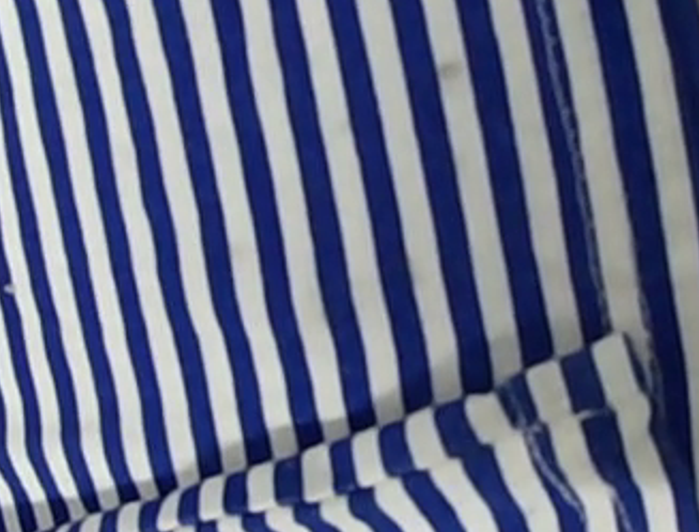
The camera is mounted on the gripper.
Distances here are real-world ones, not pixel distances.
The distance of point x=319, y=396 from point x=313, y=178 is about 33 millimetres.
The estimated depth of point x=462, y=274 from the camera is 125 millimetres.
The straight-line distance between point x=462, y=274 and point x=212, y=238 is 39 millimetres.
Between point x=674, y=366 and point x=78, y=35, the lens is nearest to point x=674, y=366.
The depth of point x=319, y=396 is 137 millimetres.
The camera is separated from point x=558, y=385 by 122 millimetres.
